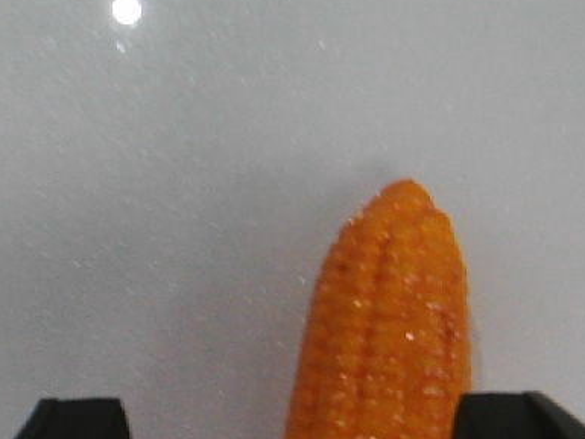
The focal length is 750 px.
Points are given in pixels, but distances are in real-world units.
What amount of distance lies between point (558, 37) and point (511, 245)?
63mm

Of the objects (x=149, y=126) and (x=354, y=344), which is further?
(x=149, y=126)

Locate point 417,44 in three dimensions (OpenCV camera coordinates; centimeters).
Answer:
(3.6, -5.1, 22.2)

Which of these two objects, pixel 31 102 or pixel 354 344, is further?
pixel 31 102

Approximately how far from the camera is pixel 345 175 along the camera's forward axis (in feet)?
0.70

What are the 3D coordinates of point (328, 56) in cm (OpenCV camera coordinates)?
(1.1, -4.7, 22.1)

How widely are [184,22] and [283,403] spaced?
0.11 m

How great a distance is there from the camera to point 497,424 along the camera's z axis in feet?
0.34

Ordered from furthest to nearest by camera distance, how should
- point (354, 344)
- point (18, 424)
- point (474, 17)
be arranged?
point (474, 17) > point (18, 424) > point (354, 344)

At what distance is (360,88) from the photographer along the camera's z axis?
8.64 inches

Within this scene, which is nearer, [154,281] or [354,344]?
[354,344]

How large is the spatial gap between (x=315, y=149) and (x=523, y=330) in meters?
0.08

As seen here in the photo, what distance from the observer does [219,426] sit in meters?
0.20

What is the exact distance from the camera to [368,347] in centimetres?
16.7

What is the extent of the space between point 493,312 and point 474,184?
36 mm

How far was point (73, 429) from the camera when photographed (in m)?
0.10

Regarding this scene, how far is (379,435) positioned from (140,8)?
14.2 centimetres

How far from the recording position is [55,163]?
215mm

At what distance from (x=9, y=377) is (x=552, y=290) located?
0.15 m

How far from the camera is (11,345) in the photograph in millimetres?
204

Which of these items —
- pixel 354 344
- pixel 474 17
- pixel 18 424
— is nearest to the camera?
pixel 354 344

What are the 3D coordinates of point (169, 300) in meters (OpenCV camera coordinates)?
(-0.034, 0.022, 0.207)

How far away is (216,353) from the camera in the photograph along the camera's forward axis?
0.668ft
